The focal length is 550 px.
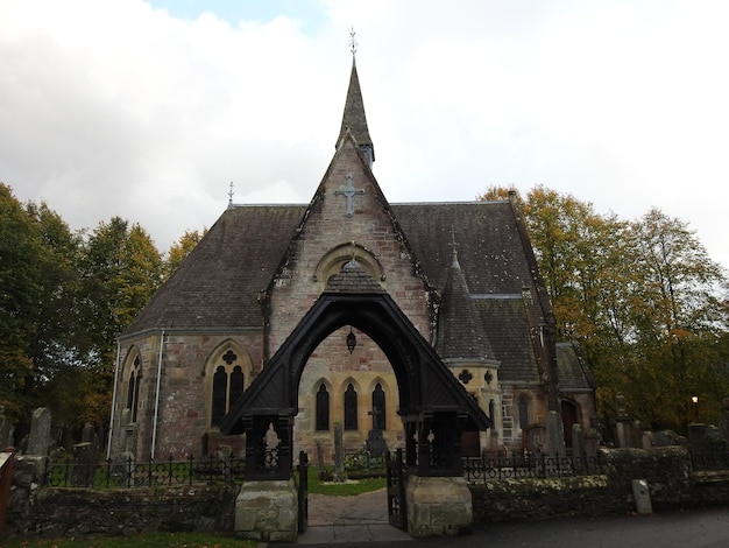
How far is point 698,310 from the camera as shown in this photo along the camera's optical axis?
29422 mm

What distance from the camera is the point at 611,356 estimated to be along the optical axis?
30734mm

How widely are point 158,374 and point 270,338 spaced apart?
5854 millimetres

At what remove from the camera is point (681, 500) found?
1072 centimetres

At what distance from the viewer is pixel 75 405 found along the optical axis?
31.1 metres

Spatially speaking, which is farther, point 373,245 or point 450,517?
point 373,245

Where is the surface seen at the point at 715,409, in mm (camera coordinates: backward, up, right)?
(-24938, -6202, 16050)

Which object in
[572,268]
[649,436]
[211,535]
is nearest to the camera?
[211,535]

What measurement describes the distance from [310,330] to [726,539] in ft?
23.7

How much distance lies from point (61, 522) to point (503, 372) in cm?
1566

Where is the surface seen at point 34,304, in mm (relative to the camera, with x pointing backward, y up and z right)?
(-29094, -1646, -17607)

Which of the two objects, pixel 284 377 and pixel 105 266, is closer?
pixel 284 377

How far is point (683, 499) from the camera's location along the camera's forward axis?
1074 centimetres

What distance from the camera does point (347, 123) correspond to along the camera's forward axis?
30.2 m

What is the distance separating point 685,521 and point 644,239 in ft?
86.0

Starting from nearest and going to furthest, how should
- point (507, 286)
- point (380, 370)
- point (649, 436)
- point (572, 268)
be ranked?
point (649, 436) < point (380, 370) < point (507, 286) < point (572, 268)

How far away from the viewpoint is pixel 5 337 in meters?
27.3

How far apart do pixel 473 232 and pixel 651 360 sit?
1133 cm

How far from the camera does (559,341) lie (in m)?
29.6

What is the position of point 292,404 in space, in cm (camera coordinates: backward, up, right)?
(-897, -213, -118)

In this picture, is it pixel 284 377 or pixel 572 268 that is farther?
pixel 572 268

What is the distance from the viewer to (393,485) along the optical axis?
10453 mm

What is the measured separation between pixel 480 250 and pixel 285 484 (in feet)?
61.1
